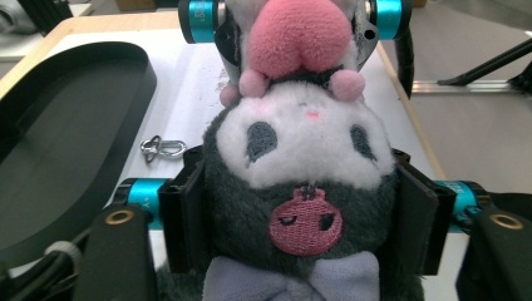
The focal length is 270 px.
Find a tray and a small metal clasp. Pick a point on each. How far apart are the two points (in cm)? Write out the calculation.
Tray: pixel (63, 144), depth ≈ 29.7 cm
Small metal clasp: pixel (161, 148), depth ≈ 28.5 cm
Difference in the image plane ≈ 11.3 cm
Depth difference = 29.7 − 28.5 = 1.2 cm
Total distance = √(difference in the image plane² + depth difference²) = √(11.3² + 1.2²) = 11.4 cm
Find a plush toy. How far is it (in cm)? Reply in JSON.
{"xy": [301, 156], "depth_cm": 6.3}
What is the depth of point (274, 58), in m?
0.07
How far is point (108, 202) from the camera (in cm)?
24.9
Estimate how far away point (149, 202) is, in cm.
7.4
